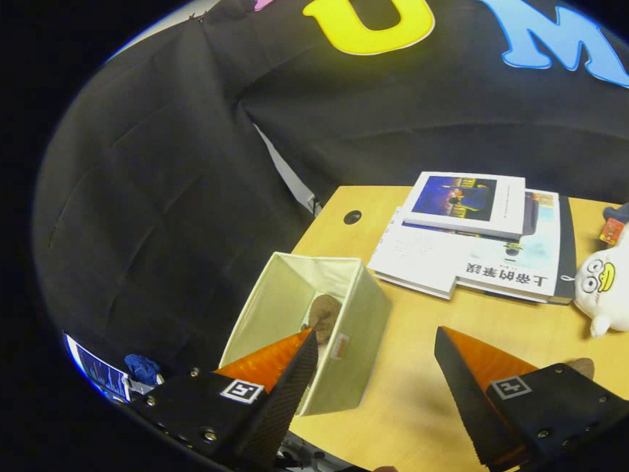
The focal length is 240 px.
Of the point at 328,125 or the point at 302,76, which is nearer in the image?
the point at 302,76

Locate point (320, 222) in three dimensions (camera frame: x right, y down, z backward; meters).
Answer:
(0.020, -0.051, -0.775)

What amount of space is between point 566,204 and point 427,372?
0.477m

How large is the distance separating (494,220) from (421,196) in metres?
0.170

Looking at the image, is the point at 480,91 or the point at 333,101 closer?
the point at 480,91

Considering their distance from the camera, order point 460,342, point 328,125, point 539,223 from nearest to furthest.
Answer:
point 460,342 < point 539,223 < point 328,125

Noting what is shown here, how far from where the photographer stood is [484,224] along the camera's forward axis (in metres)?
0.314

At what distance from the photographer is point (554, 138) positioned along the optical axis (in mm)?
268

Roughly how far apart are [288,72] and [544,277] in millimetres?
879

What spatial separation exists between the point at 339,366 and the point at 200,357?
0.923 m

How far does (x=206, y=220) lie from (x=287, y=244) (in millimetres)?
402

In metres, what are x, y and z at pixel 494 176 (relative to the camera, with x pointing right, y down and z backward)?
(0.351, -0.144, -0.360)

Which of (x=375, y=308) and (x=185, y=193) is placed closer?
(x=375, y=308)

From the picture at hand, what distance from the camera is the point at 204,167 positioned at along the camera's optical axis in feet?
2.688

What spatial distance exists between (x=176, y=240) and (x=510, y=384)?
96.9 centimetres

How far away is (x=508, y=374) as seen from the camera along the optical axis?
5.9 cm

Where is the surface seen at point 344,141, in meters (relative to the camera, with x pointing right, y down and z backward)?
(0.080, -0.354, -0.718)

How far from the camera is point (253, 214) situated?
988 millimetres

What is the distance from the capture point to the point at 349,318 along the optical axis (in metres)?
0.296

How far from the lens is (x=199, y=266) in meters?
0.870

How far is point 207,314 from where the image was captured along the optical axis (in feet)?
2.927

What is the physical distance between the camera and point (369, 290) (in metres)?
0.345

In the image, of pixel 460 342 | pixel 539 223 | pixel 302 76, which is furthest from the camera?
pixel 302 76
